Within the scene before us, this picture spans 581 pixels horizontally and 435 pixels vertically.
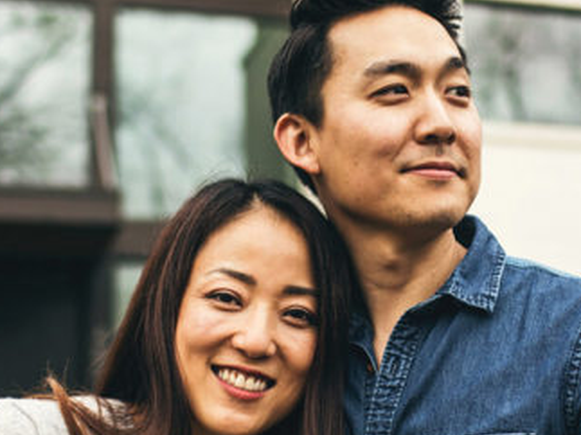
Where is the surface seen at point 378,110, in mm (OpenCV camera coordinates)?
(210, -252, 2194)

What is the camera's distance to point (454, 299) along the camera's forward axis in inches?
82.1

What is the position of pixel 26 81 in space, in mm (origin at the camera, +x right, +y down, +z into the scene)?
(-2730, -1403, 9969)

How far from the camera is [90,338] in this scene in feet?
32.2

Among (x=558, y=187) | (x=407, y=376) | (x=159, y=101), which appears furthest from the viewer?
(x=159, y=101)

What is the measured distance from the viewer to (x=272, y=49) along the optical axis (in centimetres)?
1009

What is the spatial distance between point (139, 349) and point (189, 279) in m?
0.23

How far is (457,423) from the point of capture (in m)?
1.92

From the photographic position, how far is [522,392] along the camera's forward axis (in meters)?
1.85

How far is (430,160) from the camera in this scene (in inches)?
83.7

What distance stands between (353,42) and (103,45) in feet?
26.7

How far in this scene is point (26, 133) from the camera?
9.93 metres

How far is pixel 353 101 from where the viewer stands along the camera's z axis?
2243 mm

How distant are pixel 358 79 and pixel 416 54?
15 centimetres

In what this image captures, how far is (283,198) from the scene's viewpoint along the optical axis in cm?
228

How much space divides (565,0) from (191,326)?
7.71m

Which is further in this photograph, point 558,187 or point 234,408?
point 558,187

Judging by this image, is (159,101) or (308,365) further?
(159,101)

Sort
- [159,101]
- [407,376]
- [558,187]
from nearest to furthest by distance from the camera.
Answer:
[407,376] < [558,187] < [159,101]

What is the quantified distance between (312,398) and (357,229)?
1.42 ft

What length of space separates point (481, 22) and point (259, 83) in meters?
2.48

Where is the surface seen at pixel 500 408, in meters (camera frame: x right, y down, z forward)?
(0.43, 0.39, 1.87)
